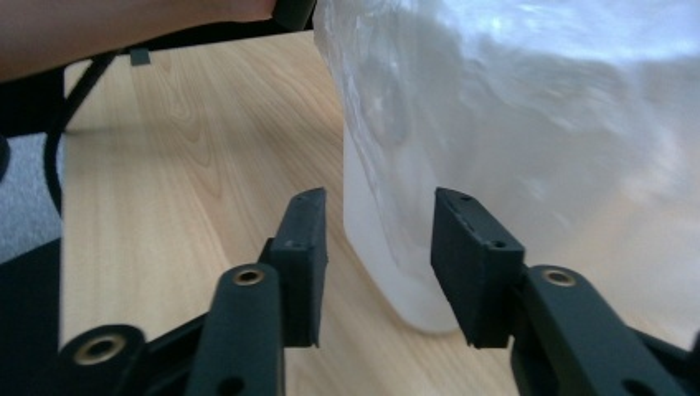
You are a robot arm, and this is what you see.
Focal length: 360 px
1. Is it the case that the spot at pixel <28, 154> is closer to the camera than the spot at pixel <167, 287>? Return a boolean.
false
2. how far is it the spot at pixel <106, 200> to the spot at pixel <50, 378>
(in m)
0.242
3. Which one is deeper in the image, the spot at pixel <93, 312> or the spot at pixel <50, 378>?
spot at pixel <93, 312>
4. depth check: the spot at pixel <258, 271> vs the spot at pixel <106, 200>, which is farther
spot at pixel <106, 200>
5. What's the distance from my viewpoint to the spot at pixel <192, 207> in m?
0.253
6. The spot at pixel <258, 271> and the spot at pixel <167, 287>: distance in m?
0.164
